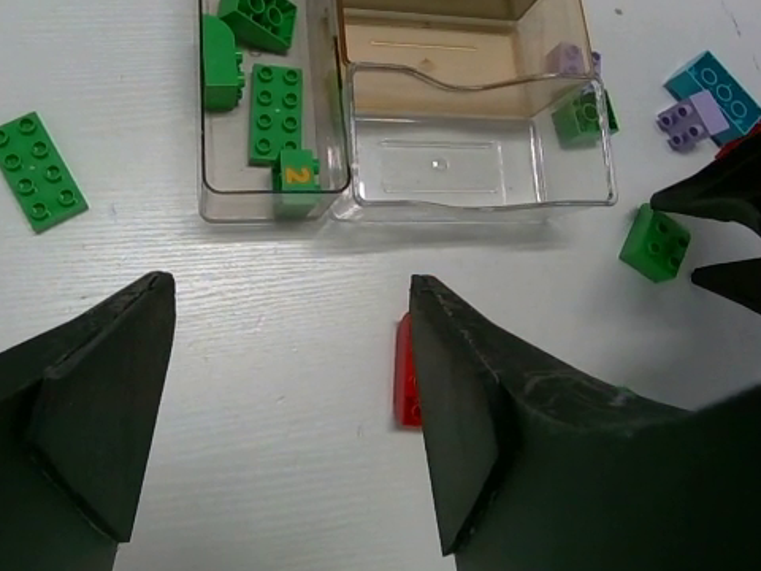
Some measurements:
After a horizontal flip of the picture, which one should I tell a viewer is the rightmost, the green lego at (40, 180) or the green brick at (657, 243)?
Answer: The green lego.
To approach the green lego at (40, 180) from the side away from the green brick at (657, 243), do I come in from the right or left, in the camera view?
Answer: Left.
